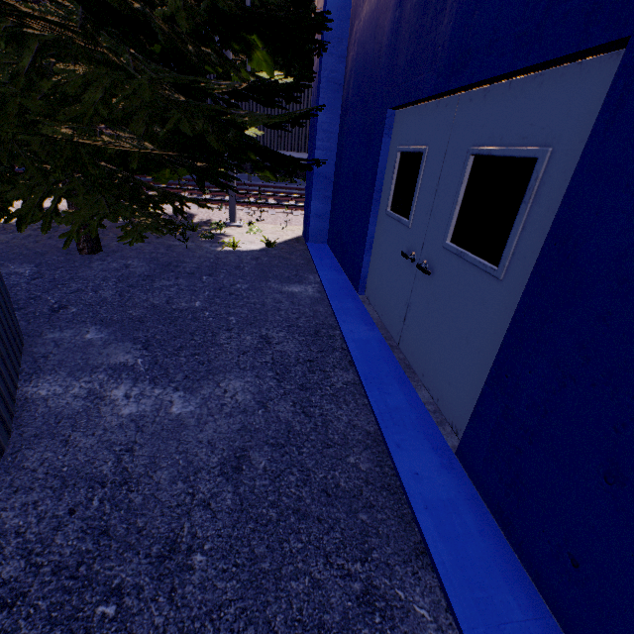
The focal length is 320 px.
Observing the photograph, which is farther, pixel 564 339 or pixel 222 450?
pixel 222 450

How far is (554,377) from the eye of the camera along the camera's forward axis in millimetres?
1613

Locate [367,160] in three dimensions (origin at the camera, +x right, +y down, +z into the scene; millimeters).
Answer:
(739, -2303, 4680)

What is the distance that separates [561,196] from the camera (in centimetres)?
171

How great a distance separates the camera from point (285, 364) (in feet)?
11.0

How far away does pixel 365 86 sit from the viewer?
4.82 meters

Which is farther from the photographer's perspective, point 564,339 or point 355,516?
point 355,516

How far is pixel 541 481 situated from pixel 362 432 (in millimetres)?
1247

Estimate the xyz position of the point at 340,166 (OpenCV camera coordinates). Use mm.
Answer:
(468, -3020, 6379)

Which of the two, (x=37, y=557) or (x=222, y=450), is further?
(x=222, y=450)

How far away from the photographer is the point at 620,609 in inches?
51.3

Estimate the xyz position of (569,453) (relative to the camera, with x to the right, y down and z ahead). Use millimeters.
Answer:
(1217, 658, 1530)

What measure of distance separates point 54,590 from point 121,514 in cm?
39

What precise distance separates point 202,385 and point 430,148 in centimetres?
315

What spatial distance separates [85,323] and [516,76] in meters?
4.61

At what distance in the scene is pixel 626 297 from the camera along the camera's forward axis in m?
1.30

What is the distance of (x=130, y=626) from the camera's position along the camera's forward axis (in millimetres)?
1469

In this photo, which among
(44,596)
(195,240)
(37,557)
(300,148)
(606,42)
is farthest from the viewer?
(300,148)

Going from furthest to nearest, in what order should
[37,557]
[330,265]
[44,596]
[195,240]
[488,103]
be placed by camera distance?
[195,240]
[330,265]
[488,103]
[37,557]
[44,596]

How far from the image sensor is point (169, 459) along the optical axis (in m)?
2.25

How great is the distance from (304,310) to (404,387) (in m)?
1.91

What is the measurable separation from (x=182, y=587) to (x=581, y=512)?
1970mm

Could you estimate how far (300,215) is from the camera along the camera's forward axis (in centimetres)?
1009
